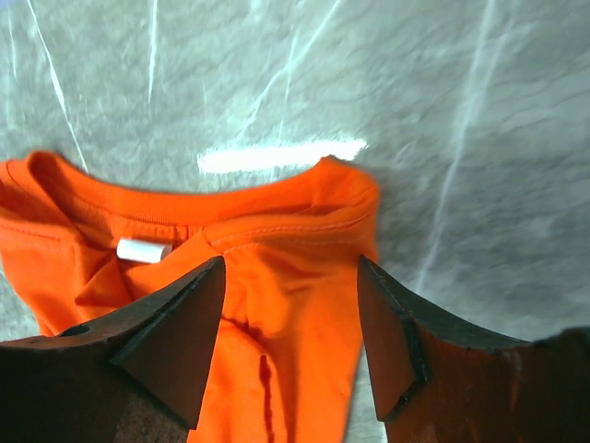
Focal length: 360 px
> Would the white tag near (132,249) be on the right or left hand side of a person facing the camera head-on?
right
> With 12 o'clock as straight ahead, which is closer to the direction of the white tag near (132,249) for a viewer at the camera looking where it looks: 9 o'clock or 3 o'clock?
9 o'clock
